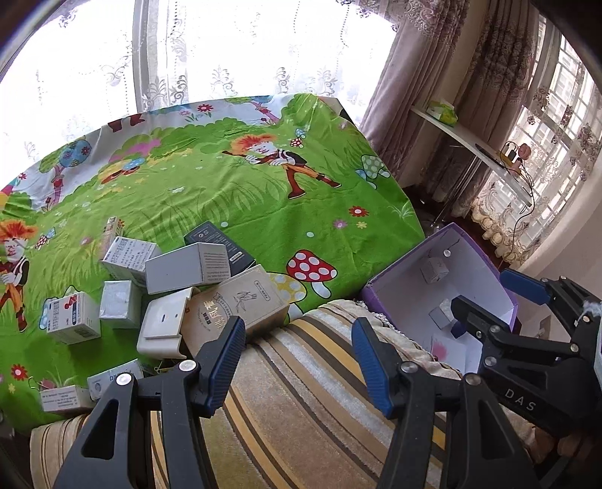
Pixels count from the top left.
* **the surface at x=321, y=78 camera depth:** 27.0 inches
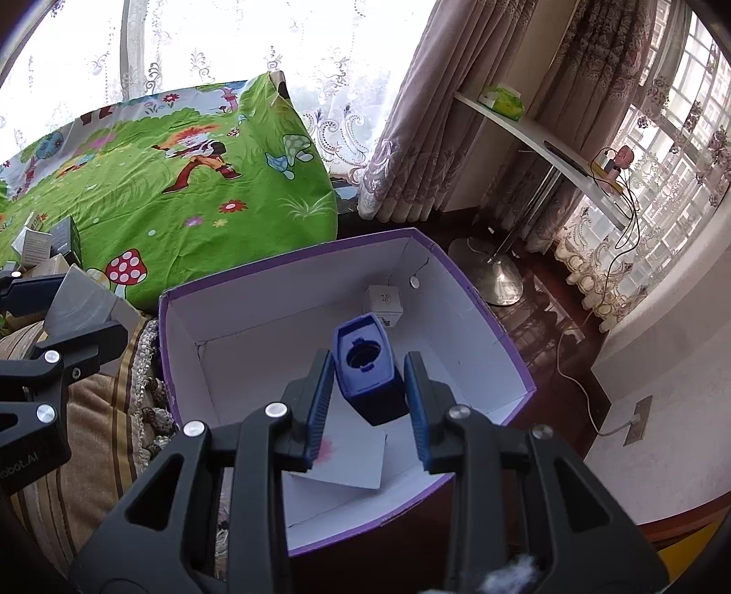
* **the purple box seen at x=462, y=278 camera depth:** 12.3 inches
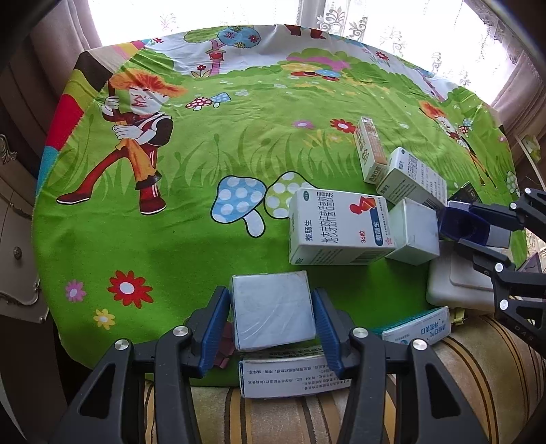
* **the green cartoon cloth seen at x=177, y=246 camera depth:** 6.1 inches
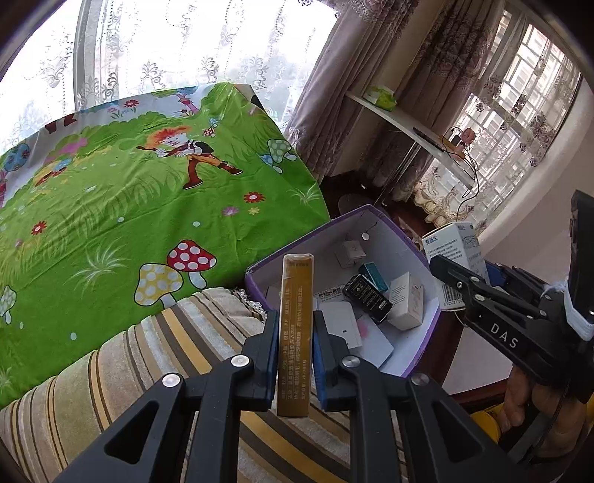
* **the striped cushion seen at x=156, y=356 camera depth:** 5.4 inches
